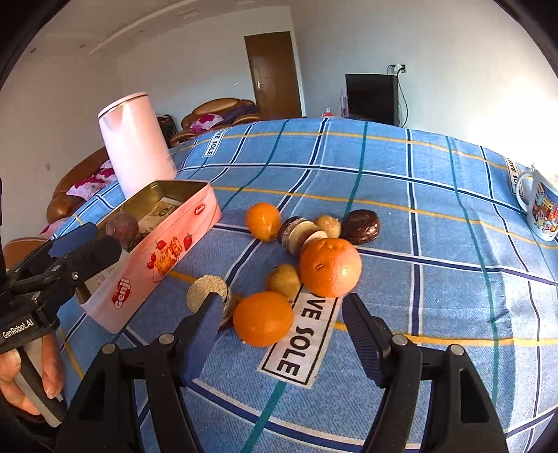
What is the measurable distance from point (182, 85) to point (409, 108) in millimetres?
3933

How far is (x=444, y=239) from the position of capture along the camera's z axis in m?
0.176

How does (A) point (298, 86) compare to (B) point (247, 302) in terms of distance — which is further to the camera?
(A) point (298, 86)

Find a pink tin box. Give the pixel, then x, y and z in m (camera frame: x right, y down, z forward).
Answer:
(146,264), at (-0.129, 0.024, 0.175)

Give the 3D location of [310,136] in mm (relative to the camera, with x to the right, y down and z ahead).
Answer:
(51, -183, 346)

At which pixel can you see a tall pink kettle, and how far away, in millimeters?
(136, 143), 311 millimeters

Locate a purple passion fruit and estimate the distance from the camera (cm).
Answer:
(122, 227), 22.3 cm

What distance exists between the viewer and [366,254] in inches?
7.21

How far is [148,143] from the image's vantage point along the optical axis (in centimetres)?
33.1

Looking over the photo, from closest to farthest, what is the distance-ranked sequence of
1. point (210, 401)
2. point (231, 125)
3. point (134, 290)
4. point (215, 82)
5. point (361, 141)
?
point (210, 401)
point (134, 290)
point (361, 141)
point (231, 125)
point (215, 82)

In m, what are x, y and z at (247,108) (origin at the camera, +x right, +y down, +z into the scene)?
(-0.573, -2.199, 3.057)

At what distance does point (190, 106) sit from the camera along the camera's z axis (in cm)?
329.3

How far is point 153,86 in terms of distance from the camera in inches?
110.46

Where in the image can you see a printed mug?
(542, 208)

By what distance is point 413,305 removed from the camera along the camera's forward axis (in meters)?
0.136

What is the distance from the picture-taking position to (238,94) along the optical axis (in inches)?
133.75

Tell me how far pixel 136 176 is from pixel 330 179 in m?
0.367

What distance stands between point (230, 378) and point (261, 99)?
14.965 ft

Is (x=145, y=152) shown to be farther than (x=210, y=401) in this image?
Yes

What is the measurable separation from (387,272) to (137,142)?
0.451 meters

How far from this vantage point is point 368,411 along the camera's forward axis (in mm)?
89
